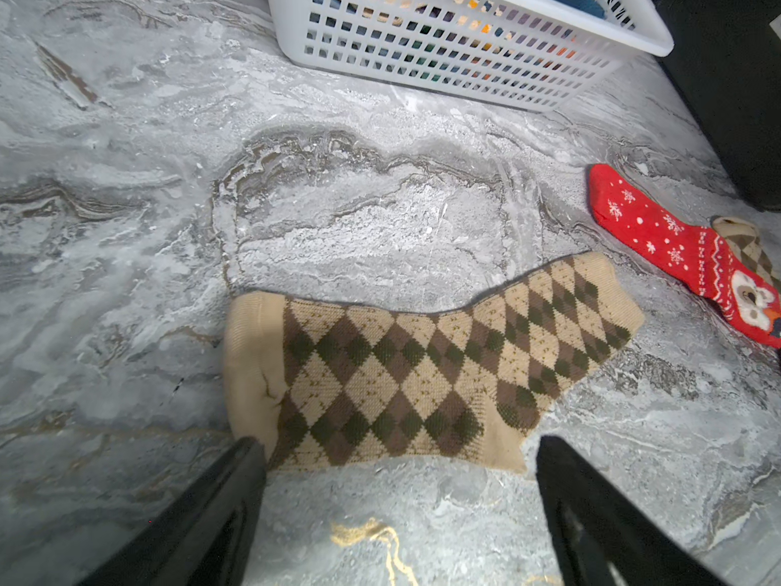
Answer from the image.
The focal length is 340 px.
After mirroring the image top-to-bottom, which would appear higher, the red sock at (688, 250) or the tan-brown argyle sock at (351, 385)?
the tan-brown argyle sock
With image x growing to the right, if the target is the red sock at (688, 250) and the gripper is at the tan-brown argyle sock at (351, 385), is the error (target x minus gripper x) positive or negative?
positive
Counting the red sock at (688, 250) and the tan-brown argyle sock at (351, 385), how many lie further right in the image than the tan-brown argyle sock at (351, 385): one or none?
one
